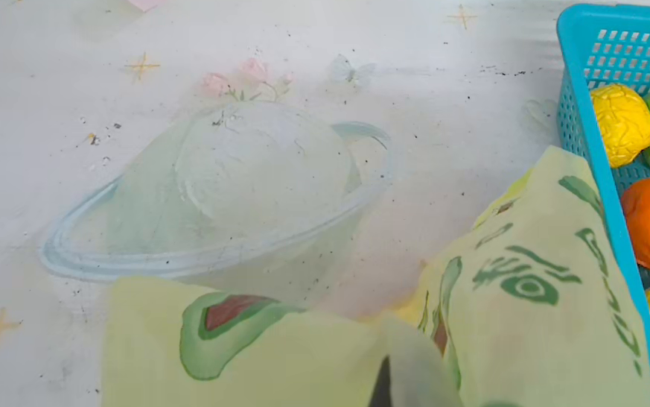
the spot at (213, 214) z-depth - 433 mm
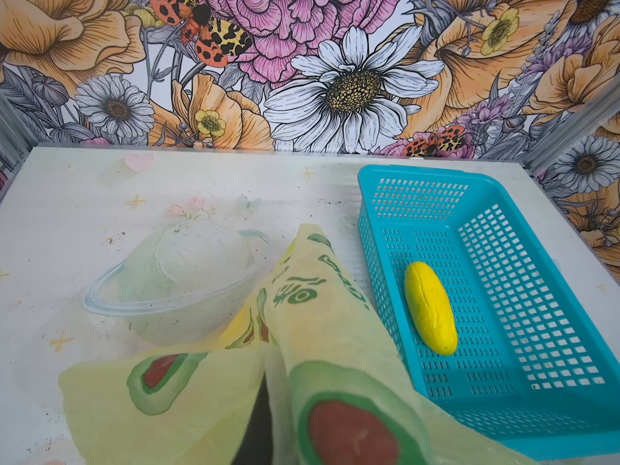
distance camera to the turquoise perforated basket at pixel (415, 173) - 458 mm
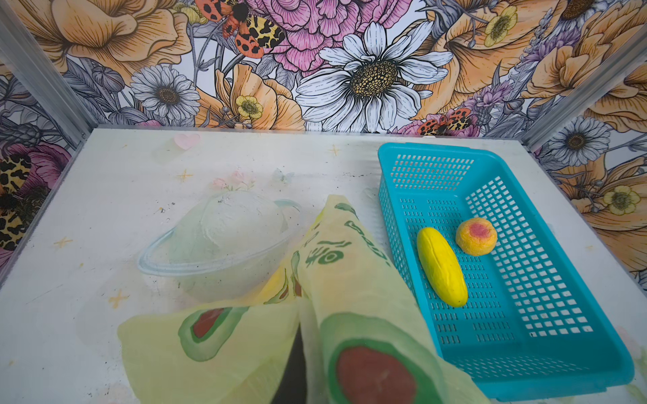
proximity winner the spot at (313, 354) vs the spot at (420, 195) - the spot at (313, 354)
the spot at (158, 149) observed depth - 481 mm
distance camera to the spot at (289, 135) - 559 mm
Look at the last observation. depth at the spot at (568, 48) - 503 mm
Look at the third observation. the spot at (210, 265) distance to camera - 370 mm
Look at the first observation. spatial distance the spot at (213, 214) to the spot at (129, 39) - 198 mm
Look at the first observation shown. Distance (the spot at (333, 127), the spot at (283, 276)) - 131 mm
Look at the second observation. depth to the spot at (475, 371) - 412 mm
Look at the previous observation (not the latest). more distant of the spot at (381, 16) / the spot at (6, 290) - the spot at (381, 16)
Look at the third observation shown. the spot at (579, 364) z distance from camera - 292 mm
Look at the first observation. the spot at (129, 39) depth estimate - 505 mm
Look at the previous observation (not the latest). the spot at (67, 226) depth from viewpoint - 375 mm
